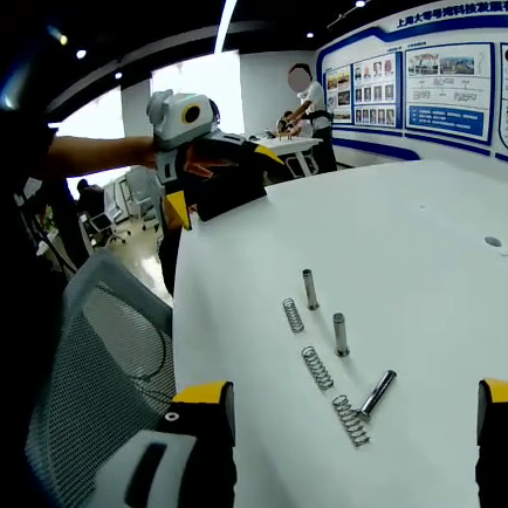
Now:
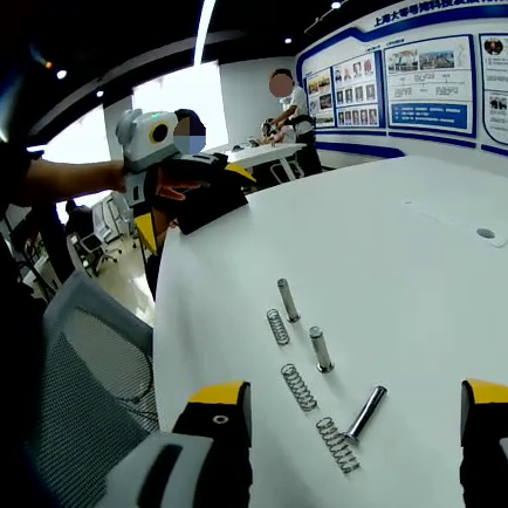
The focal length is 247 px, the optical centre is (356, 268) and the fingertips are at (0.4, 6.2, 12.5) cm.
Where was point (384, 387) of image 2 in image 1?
[394, 372]
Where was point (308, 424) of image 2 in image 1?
[324, 401]
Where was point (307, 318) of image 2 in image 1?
[325, 307]
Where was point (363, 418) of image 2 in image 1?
[374, 397]
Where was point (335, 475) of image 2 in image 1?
[347, 448]
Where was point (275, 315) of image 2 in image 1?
[291, 304]
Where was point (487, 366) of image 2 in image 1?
[496, 365]
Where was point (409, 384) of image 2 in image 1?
[417, 371]
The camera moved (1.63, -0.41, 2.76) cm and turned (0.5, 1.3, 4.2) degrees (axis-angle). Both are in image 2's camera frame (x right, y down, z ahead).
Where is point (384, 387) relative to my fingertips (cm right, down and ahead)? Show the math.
In image 1: (394, 372)
Lens distortion: too large to triangulate
Estimated depth ~ 20.6 cm
Right of the camera ~ 2.5 cm
Down from the camera ~ 10.9 cm
Offset = (right, down, depth) - fingertips = (2.5, 10.9, 20.6) - (0.4, 6.2, 12.5) = (2.1, 4.7, 8.1) cm
Between the fingers? no
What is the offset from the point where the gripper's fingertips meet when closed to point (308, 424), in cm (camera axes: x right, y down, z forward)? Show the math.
In image 1: (324, 401)
Lens distortion: too large to triangulate
Estimated depth ~ 18.5 cm
Right of the camera ~ -4.3 cm
Down from the camera ~ 13.8 cm
Offset = (right, down, depth) - fingertips = (-4.3, 13.8, 18.5) - (0.4, 6.2, 12.5) = (-4.7, 7.6, 6.0) cm
Between the fingers? no
